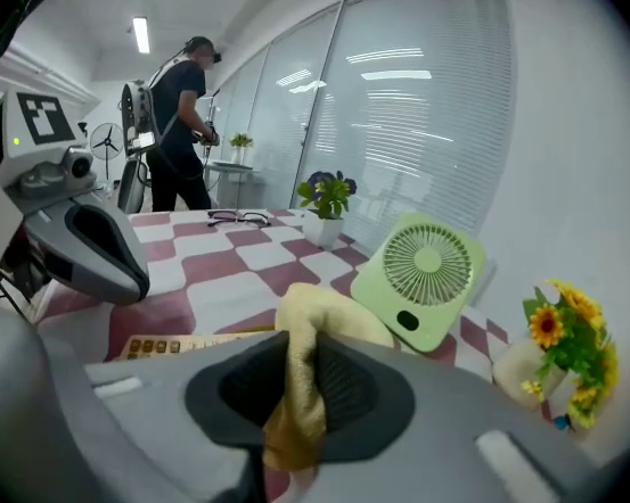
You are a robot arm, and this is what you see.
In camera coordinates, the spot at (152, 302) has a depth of 13.1 cm.
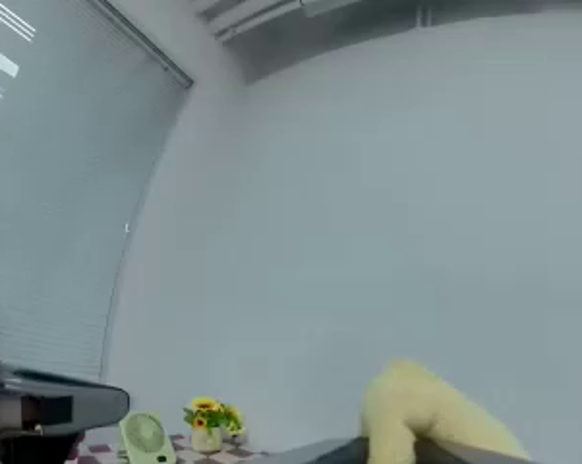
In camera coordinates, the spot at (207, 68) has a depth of 180.4 cm.
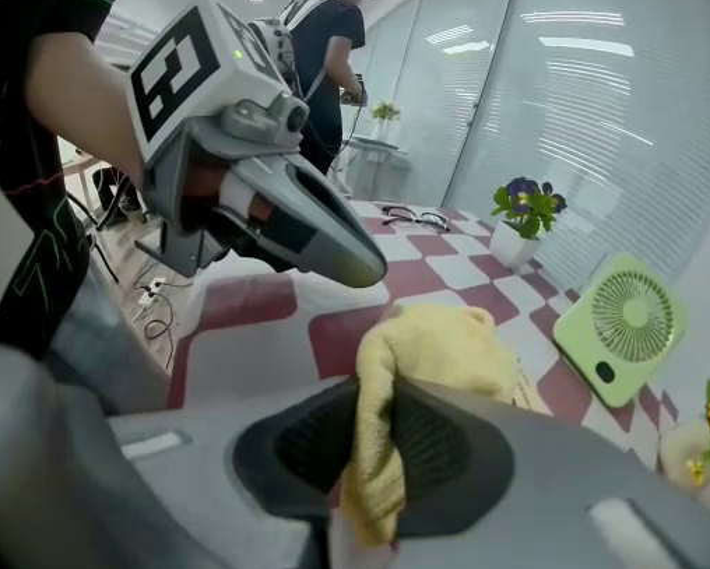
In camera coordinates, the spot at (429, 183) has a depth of 121.4 cm.
